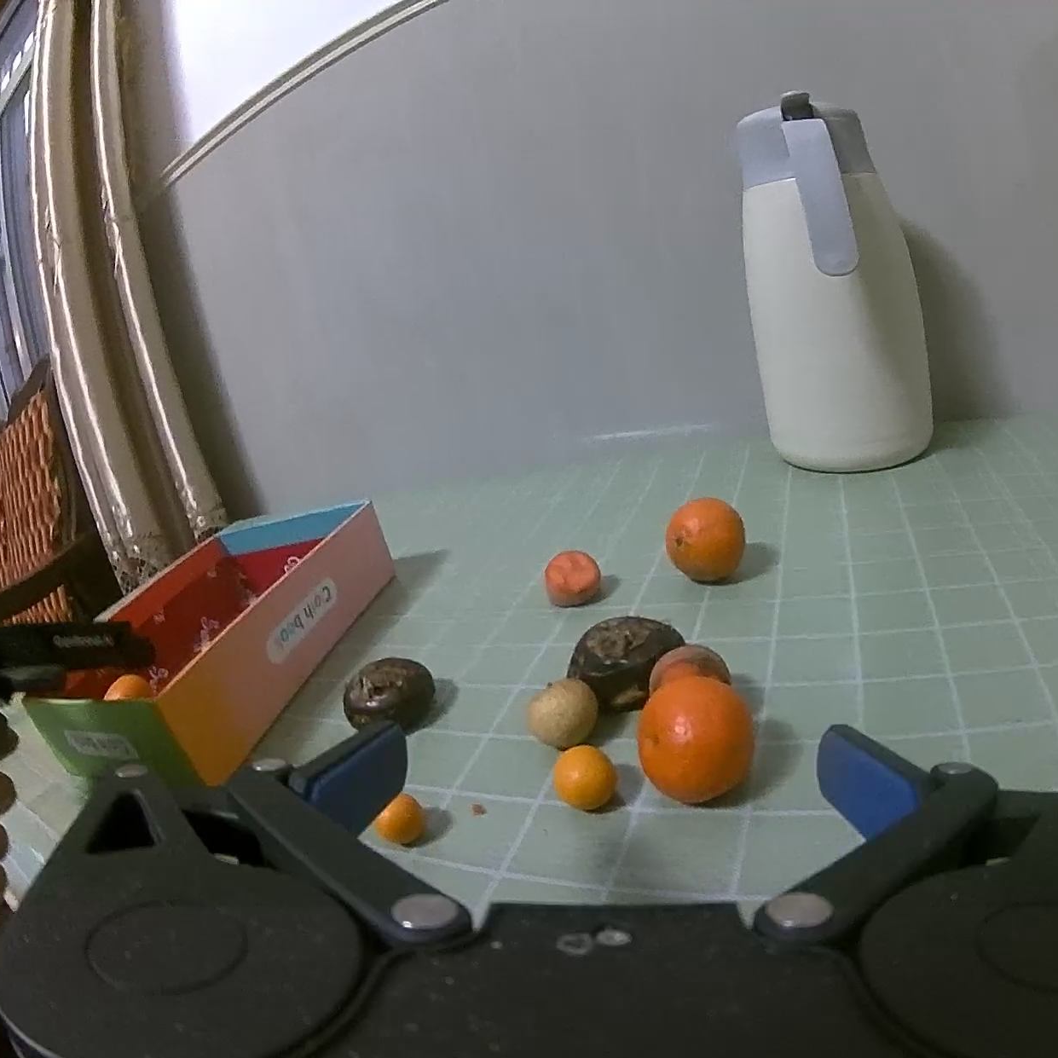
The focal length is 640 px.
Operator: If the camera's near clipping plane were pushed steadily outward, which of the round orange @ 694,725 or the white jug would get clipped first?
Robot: The round orange
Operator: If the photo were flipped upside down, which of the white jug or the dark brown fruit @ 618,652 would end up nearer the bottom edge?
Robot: The white jug
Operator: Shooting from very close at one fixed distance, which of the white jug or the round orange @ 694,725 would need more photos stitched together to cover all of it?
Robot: The white jug
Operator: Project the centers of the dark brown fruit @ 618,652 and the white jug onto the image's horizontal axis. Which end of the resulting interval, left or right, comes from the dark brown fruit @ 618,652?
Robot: Left
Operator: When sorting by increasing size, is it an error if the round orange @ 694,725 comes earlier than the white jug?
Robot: No
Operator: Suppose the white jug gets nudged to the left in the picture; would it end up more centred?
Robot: Yes
